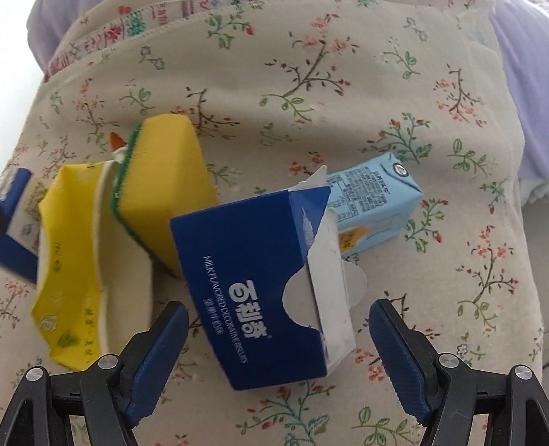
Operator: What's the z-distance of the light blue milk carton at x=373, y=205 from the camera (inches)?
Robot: Somewhere near 4.9 inches.
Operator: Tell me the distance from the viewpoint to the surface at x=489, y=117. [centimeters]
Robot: Estimated at 15.7 centimeters.
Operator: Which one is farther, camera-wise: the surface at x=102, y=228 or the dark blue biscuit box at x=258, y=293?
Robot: The surface at x=102, y=228 sits farther back.
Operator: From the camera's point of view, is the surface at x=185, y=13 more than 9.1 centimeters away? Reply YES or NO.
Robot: YES
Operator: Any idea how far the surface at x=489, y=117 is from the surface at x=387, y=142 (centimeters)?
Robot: About 11.0 centimeters apart.
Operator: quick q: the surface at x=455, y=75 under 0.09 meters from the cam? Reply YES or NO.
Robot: NO
